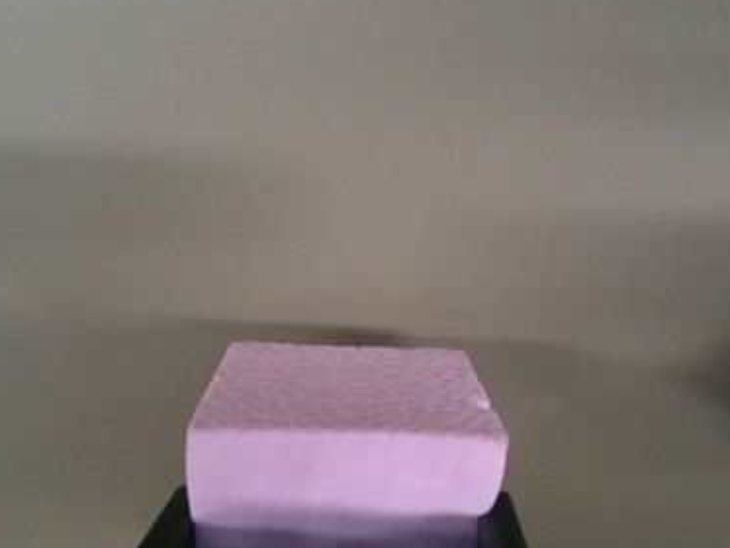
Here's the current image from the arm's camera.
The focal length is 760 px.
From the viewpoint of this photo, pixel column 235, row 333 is 23 centimeters away.
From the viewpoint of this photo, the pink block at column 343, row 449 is 14 centimeters away.
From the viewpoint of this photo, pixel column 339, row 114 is 21 centimeters away.
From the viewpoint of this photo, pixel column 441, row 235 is 22 centimeters away.
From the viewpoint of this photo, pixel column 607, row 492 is 25 centimeters away.
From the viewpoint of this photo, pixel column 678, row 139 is 21 centimeters away.
